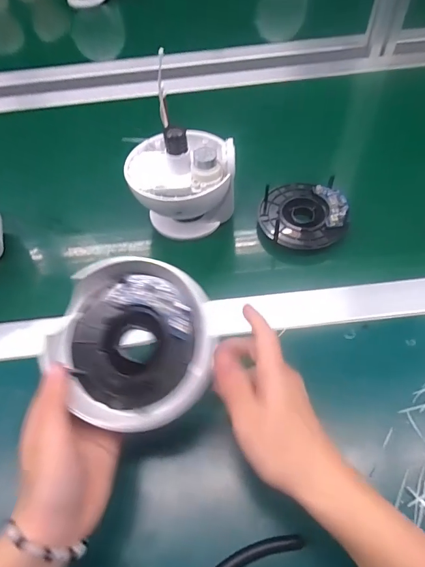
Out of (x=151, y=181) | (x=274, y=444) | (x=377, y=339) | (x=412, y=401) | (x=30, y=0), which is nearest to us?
(x=274, y=444)

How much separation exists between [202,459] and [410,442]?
0.573 ft

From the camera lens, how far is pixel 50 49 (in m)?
1.20

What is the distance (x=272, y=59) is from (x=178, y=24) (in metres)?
0.39

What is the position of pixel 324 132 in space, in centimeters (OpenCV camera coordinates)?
(24.1, -32.4, 81.3)

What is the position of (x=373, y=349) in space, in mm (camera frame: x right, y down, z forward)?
(153, 63, 360)

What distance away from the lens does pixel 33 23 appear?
1.13 metres

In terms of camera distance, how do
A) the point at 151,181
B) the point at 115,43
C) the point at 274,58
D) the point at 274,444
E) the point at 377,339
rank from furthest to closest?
the point at 115,43
the point at 274,58
the point at 151,181
the point at 377,339
the point at 274,444

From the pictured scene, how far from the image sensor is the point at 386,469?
304 millimetres

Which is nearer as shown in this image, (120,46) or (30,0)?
(120,46)

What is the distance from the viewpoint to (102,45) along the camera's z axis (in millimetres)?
933

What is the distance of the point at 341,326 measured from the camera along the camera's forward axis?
37.3 centimetres

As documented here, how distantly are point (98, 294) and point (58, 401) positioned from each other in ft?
0.29

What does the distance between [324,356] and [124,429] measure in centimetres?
20.0

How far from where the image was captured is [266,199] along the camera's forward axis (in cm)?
46.1

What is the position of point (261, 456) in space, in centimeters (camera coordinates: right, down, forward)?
(2.9, 10.2, 22.2)

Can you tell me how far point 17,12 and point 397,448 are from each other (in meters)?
1.41

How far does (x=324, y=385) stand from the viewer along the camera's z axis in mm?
347

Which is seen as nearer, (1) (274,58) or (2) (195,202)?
(2) (195,202)

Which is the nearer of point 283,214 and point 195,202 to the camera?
point 195,202

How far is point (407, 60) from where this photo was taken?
0.64 metres

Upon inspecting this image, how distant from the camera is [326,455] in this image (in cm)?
22.7

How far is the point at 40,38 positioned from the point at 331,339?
51.43 inches
